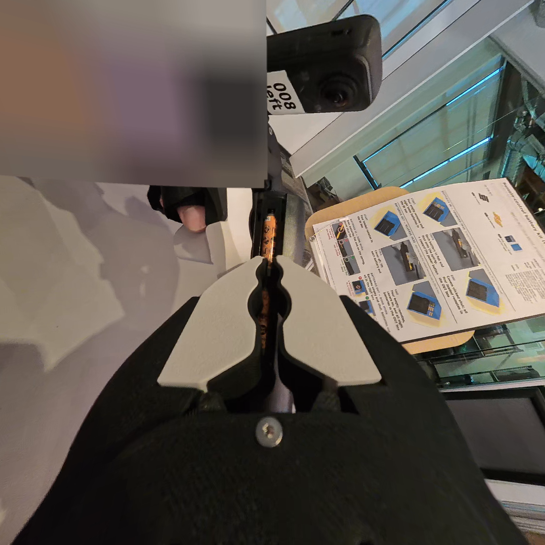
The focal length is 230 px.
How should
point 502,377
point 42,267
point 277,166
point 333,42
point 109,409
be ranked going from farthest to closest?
point 502,377, point 42,267, point 277,166, point 333,42, point 109,409

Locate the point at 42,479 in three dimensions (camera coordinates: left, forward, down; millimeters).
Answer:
(197, 196, 178)

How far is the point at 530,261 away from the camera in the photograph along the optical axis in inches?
16.57

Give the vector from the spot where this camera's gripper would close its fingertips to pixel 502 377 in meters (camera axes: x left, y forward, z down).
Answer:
(-3.829, 3.655, 1.749)

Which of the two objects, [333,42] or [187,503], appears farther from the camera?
[333,42]

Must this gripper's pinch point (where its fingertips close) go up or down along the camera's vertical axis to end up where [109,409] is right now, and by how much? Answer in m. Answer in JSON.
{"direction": "down", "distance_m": 0.041}

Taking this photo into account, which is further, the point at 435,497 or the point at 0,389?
the point at 0,389

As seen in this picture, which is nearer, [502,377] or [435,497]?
[435,497]

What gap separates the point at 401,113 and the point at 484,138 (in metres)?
2.576

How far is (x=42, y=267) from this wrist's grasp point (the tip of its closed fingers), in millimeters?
271

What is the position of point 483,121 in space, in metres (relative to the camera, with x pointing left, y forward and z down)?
(-3.557, 3.854, -2.543)

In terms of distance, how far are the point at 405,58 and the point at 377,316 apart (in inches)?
144.02

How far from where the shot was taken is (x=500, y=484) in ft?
8.681

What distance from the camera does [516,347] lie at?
394.2 centimetres

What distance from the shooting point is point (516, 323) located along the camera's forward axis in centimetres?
415.4

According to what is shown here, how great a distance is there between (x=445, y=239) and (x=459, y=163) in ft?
19.625

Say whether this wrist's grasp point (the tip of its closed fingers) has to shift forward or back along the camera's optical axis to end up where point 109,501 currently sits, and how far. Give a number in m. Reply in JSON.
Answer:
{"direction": "back", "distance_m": 0.104}

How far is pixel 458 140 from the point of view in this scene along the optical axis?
4.140 meters

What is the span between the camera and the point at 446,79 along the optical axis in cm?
267.8

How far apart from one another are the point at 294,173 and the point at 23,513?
12.392 ft

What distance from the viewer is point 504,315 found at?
384 millimetres

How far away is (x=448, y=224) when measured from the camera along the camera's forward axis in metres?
0.451

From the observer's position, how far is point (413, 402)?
0.195 feet

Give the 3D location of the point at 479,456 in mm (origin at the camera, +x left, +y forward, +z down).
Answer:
(-609, 674, 542)

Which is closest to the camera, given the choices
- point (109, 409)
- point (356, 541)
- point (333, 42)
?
point (356, 541)

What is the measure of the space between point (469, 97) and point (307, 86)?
5.008 metres

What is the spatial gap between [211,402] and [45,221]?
1.112ft
